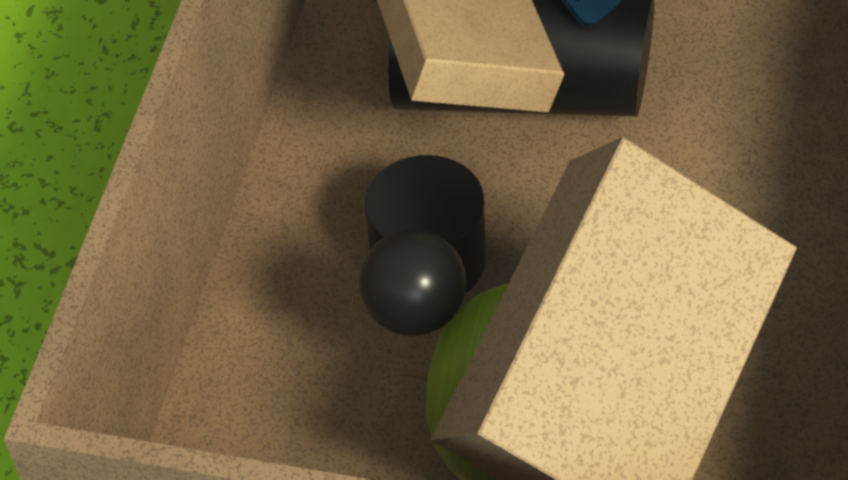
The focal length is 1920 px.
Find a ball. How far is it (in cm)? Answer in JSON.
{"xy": [412, 282], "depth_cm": 69.3}
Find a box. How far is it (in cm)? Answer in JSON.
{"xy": [617, 328], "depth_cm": 63.4}
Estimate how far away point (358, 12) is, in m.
0.896
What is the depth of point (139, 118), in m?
0.706
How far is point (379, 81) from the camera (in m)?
0.869
